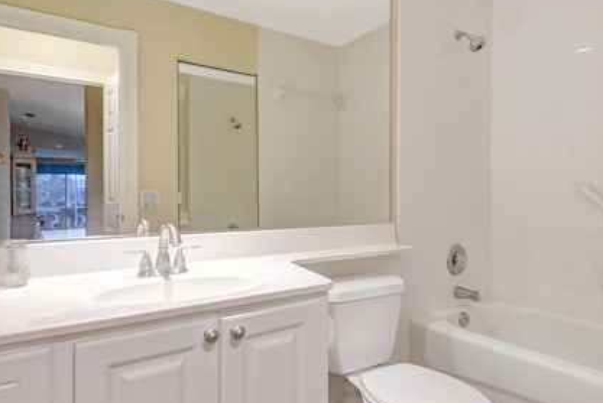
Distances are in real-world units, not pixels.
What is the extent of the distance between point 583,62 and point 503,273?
117cm

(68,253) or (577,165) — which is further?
(577,165)

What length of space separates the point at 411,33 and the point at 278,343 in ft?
5.22

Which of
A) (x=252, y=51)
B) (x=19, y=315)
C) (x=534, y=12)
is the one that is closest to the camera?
(x=19, y=315)

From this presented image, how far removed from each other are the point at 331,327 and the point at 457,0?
71.5 inches

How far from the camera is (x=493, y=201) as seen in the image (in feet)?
7.58

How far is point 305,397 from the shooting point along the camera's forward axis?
1215 millimetres

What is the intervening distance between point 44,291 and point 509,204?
217cm

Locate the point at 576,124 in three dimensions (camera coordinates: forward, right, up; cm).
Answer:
(195, 138, 38)

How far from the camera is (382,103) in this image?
1.94 metres

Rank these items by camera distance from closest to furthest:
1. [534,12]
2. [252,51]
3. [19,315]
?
[19,315]
[252,51]
[534,12]

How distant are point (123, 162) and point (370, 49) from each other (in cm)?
121

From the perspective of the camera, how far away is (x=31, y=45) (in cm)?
130

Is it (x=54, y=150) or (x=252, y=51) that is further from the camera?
(x=252, y=51)

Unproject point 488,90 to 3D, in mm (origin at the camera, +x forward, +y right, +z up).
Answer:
(2290, 1086, 646)

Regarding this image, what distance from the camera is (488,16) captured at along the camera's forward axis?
2275 mm

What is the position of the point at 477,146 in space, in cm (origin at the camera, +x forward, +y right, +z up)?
(225, 101, 31)

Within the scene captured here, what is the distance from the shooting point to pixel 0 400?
833mm

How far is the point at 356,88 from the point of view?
194cm

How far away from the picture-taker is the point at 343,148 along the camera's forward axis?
1941mm

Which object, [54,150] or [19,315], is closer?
[19,315]

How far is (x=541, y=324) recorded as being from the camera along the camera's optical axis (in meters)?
2.03

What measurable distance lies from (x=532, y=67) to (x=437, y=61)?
550mm
